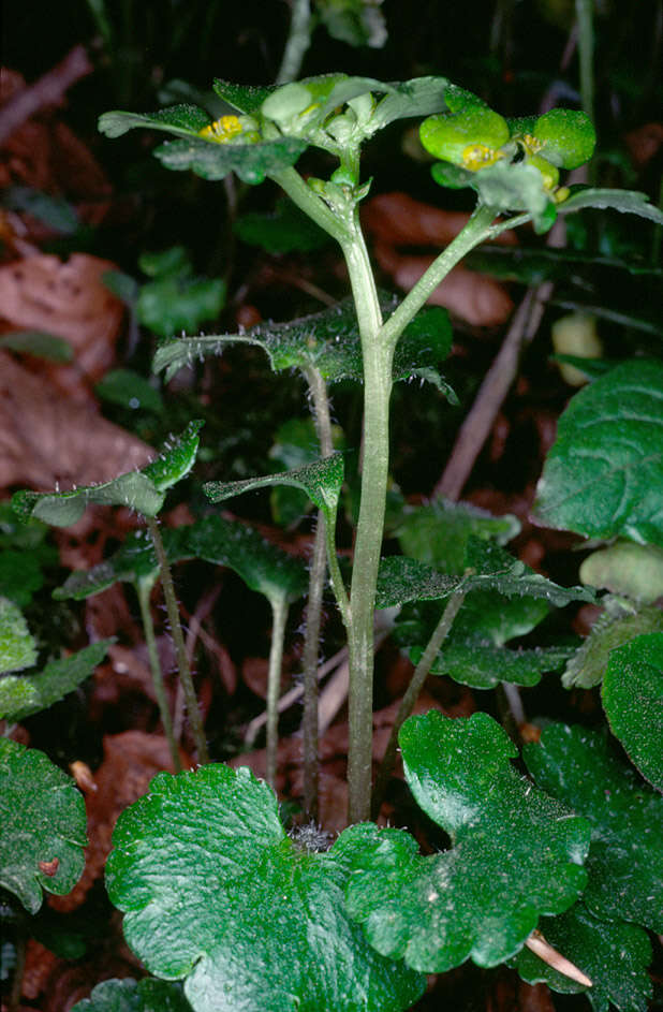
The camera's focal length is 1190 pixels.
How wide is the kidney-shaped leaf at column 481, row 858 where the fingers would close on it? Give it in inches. About 1.3 in.
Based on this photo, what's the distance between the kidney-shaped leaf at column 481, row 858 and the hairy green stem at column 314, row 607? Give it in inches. Roughly 2.2 in in a straight line.
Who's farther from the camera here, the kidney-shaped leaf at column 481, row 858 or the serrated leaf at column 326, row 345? That's the serrated leaf.
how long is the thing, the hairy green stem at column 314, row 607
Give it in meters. close to 0.074 m
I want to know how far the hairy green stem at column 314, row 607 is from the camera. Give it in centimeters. Somewhere near 19.8 cm.
